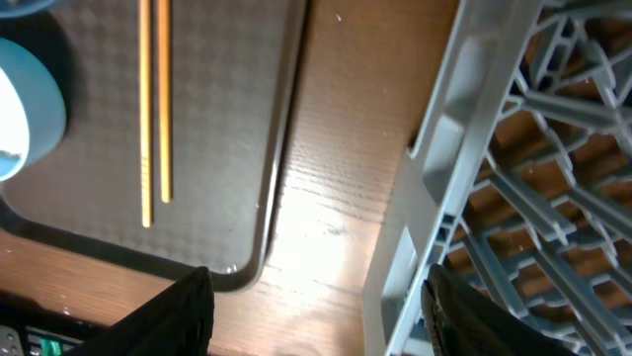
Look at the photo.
Q: What's the camera depth reading for point <144, 129>?
A: around 26.6 cm
Q: Need depth of point <470, 121> from the camera.
A: around 13.3 cm
Q: What distance is point <338, 293> from the camera at?
A: around 30.3 cm
